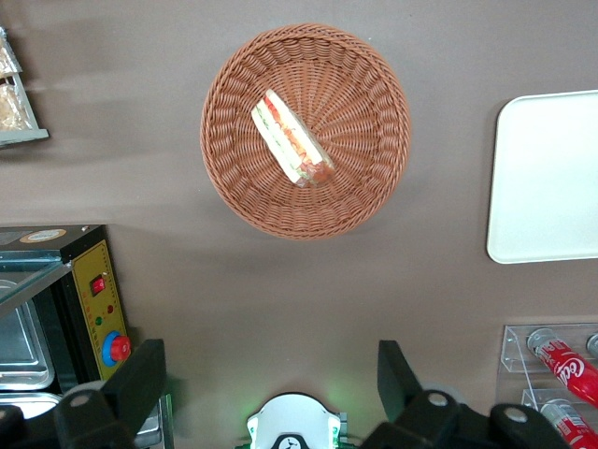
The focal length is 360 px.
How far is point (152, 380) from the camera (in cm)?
13.6
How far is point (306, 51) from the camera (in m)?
0.497
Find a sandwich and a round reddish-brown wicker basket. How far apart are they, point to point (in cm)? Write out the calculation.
Sandwich: at (291, 139), depth: about 46.0 cm
Round reddish-brown wicker basket: at (364, 187), depth: about 55.4 cm
Offset in the image plane: about 12.0 cm
Depth offset = 55.4 - 46.0 = 9.4 cm
Distance = sqrt(offset in the image plane^2 + depth offset^2) = sqrt(12.0^2 + 9.4^2) = 15.2 cm
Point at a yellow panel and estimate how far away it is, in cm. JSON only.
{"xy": [98, 299], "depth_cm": 58.3}
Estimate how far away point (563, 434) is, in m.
0.556
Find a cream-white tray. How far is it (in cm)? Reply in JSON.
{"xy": [547, 179], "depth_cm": 56.6}
